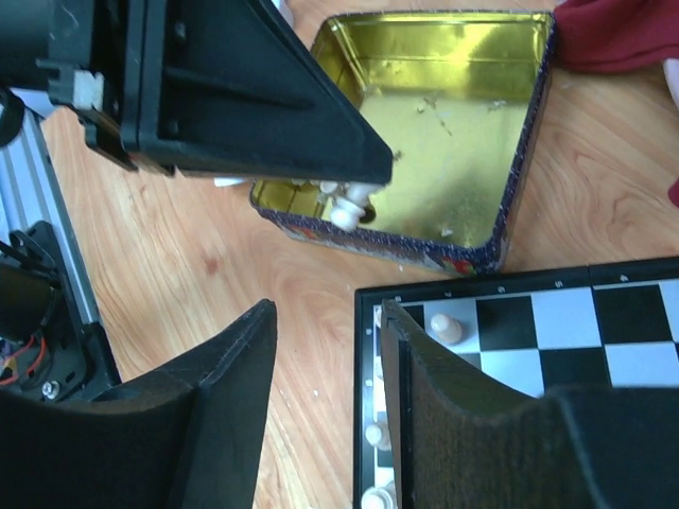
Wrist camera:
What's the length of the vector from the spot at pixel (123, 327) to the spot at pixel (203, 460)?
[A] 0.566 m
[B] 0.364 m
B
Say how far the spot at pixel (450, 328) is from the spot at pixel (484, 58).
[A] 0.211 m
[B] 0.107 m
A
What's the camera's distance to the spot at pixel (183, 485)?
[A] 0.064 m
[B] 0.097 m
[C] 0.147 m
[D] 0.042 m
A
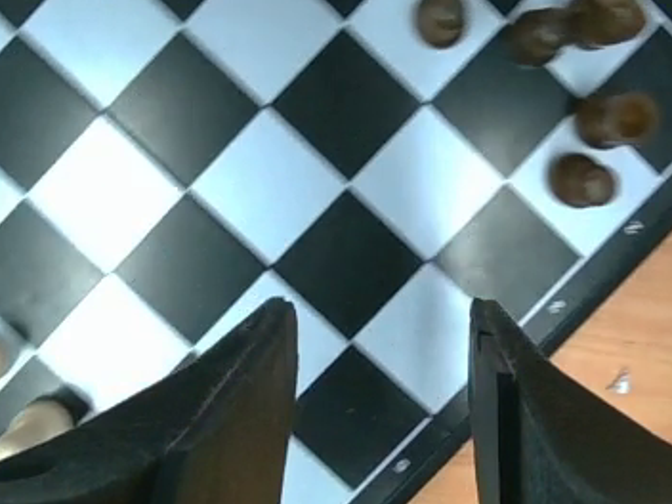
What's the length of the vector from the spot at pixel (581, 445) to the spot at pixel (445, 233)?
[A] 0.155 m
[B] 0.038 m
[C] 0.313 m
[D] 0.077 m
A
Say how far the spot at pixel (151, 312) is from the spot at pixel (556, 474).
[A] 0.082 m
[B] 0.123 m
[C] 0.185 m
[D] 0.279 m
C
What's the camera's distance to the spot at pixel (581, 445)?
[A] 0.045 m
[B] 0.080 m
B
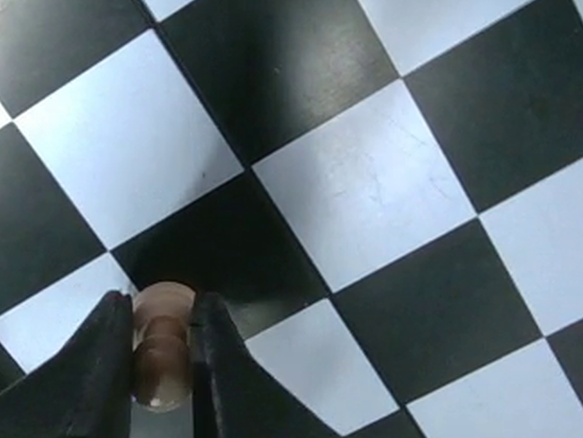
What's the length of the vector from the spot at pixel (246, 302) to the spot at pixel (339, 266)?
0.020 m.
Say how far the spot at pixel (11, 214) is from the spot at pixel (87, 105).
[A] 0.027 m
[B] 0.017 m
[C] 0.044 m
A
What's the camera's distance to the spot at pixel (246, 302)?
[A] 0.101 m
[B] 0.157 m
B
